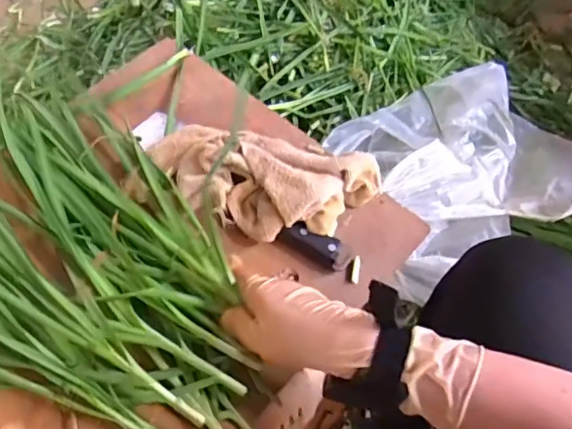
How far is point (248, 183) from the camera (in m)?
0.52
